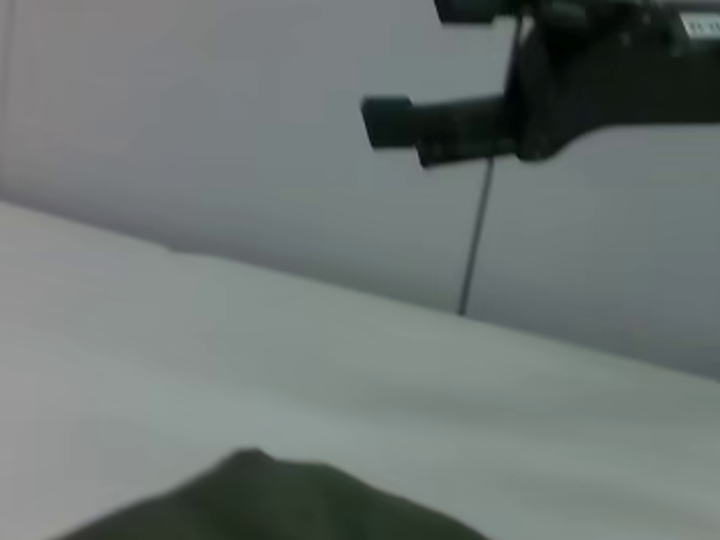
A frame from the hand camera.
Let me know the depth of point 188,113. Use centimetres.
It's about 93 cm away.
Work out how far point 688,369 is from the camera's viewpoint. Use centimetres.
Somewhere near 82 cm.
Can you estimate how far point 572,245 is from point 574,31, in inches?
It comes to 17 in.
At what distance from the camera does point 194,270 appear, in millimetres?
Roughly 809 mm.
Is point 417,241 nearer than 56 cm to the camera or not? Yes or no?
No.
